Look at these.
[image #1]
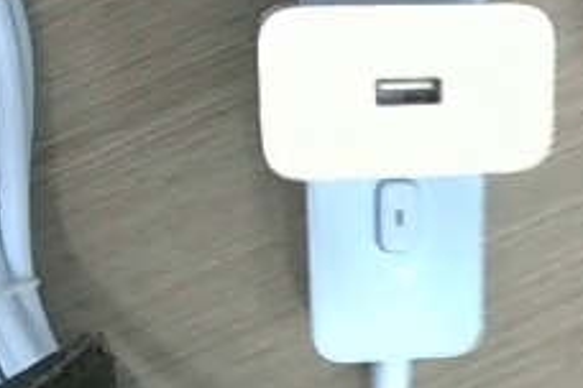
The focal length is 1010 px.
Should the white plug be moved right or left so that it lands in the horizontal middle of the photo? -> Left.
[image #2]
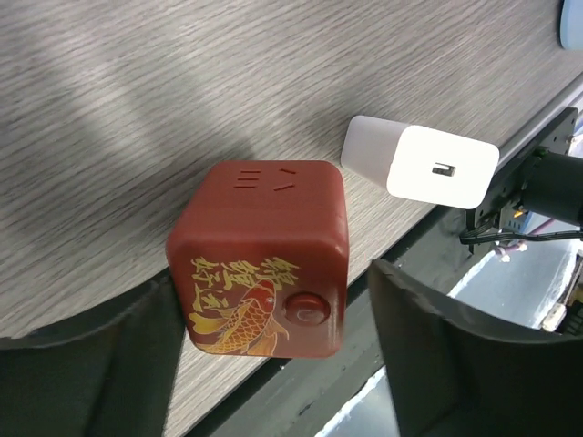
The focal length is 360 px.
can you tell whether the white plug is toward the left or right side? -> Right.
